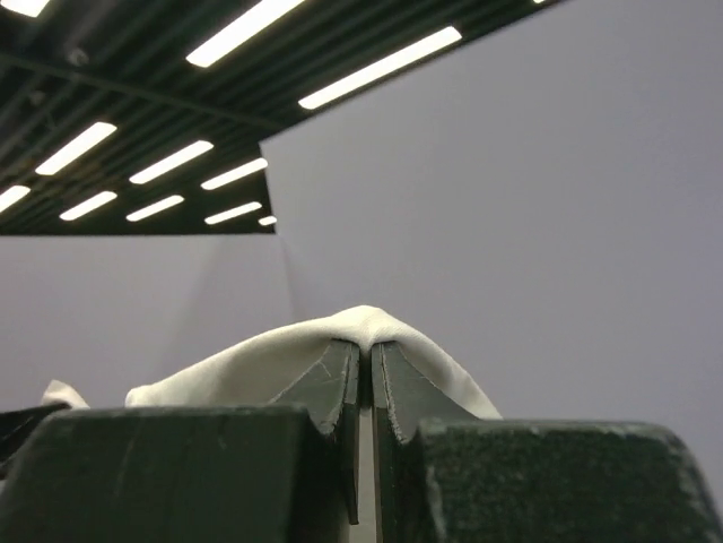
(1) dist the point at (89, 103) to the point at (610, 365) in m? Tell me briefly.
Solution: About 3.53 m, straight-line.
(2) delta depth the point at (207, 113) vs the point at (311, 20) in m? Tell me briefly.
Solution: 0.59 m farther.
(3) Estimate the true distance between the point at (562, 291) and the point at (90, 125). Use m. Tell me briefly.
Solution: Somewhere around 3.58 m.
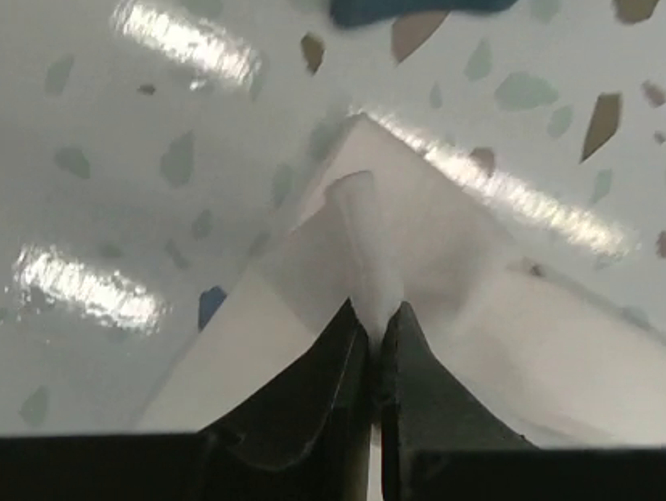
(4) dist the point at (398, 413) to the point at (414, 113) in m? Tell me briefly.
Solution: About 0.14 m, straight-line.
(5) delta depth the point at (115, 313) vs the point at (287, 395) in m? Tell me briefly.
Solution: 0.12 m farther.
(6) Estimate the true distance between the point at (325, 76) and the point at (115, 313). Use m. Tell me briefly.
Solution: Somewhere around 0.10 m.
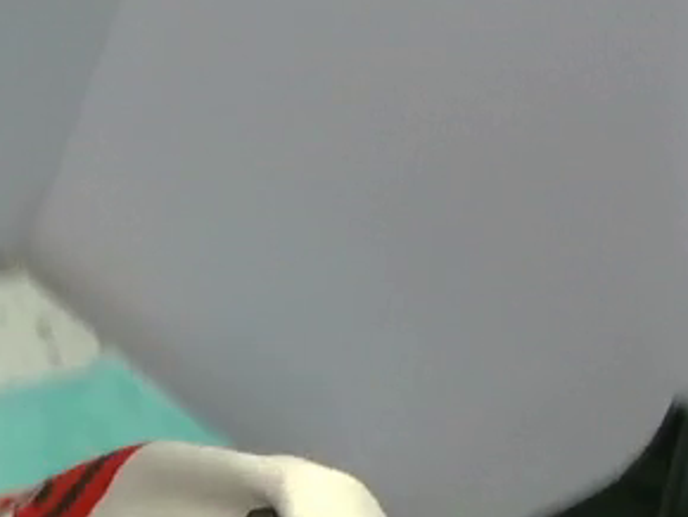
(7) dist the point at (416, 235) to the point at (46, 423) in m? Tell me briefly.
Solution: About 0.35 m, straight-line.
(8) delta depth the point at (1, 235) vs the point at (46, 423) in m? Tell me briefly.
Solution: 0.18 m farther.
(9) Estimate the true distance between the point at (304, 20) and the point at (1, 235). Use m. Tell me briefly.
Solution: Somewhere around 0.38 m.
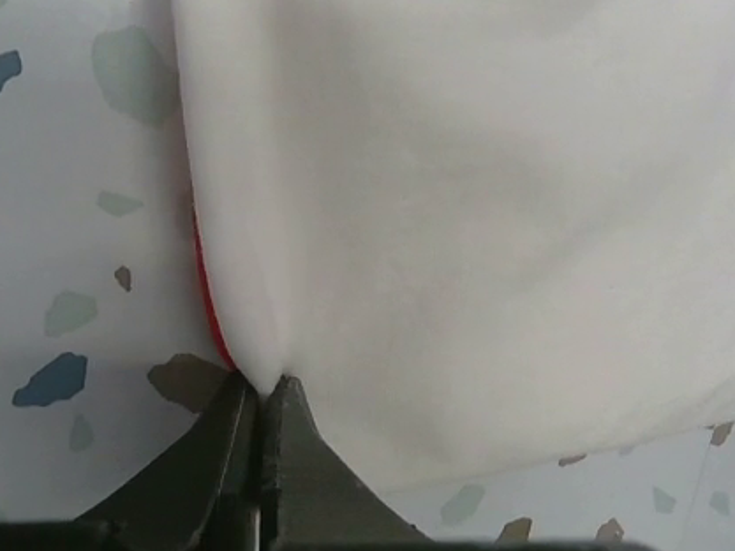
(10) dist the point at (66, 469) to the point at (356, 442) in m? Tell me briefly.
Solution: About 0.06 m, straight-line.
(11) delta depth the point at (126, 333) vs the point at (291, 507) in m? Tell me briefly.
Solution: 0.06 m farther.
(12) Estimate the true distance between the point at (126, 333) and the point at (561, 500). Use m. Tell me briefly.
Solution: Somewhere around 0.14 m.
